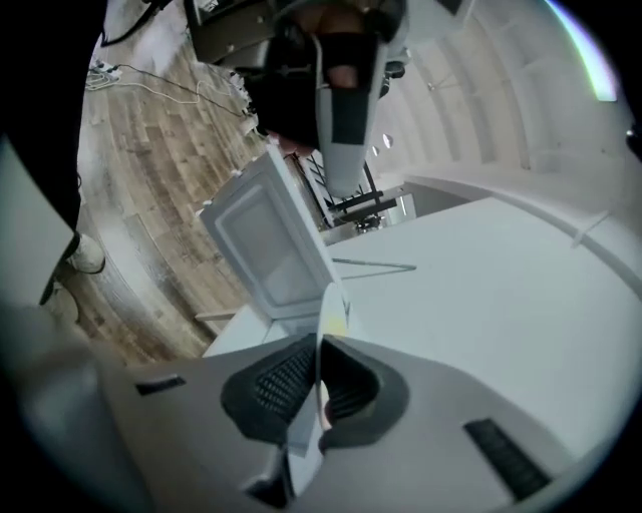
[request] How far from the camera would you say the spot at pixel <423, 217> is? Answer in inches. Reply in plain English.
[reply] Along the camera's viewing axis, the spot at pixel <423, 217> is 48.9 in out.
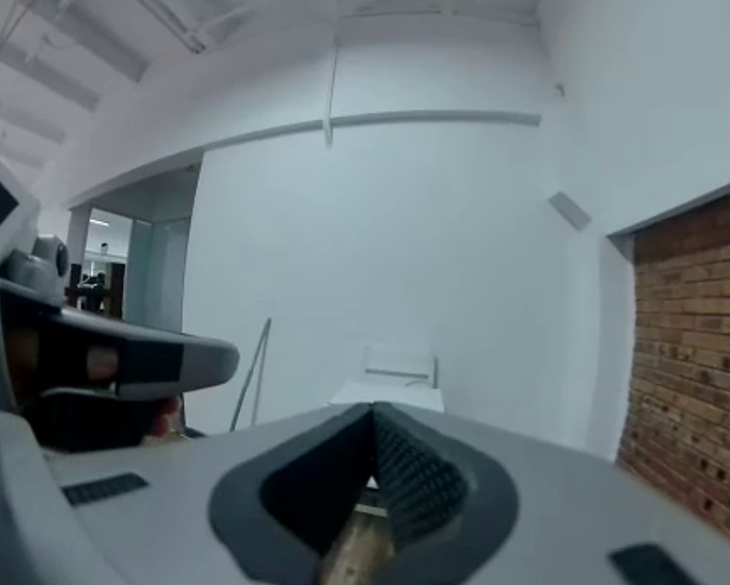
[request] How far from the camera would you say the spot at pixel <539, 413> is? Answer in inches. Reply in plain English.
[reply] Along the camera's viewing axis, the spot at pixel <539, 413> is 42.0 in out.
